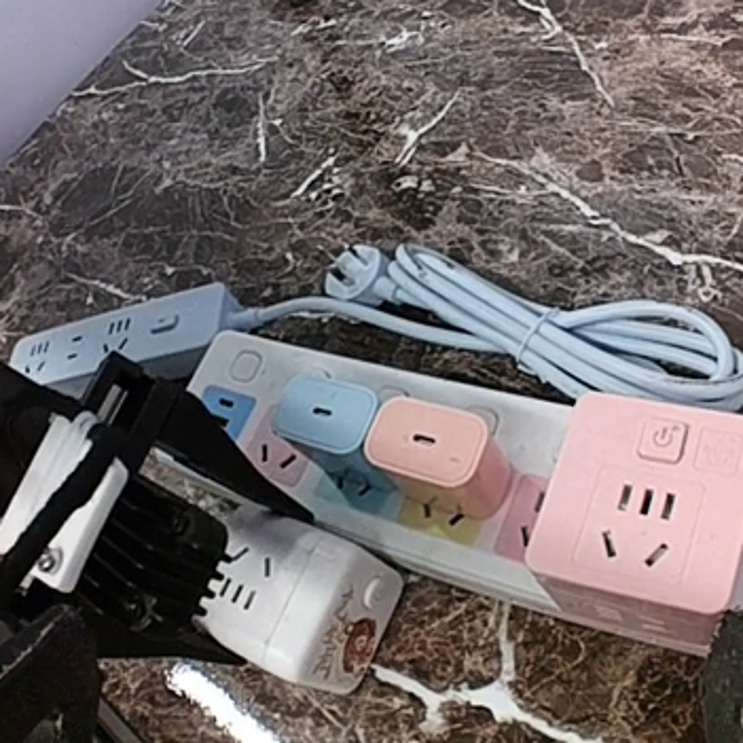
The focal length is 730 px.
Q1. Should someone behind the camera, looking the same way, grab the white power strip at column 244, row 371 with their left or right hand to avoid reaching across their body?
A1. left

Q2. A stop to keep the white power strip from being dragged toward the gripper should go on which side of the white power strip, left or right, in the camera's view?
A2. right

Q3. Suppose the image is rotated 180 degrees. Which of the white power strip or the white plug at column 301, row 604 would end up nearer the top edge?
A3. the white plug

